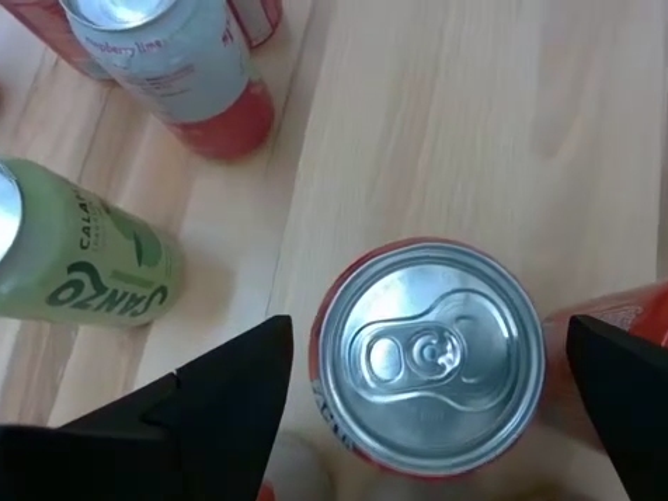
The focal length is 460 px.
Nudge the green can at (49, 257) a little leftward in the picture: are the silver-topped can at (430, 355) and the green can at (49, 257) then further apart or closer together?
(A) closer together (B) further apart
=> B
Which of right or left would make the claim 'the green can at (49, 257) isn't on the gripper's ___' the truth, judging by the camera view?
(A) right (B) left
=> A
Suppose a sound pulse were emitted from the camera. Which would it hit later, the green can at (49, 257) or the silver-topped can at (430, 355)?
(A) the green can (B) the silver-topped can
=> A
After exchanging the positions of the green can at (49, 257) and the silver-topped can at (430, 355), would the camera see the silver-topped can at (430, 355) as the more distant of the two?
(A) yes (B) no
=> A
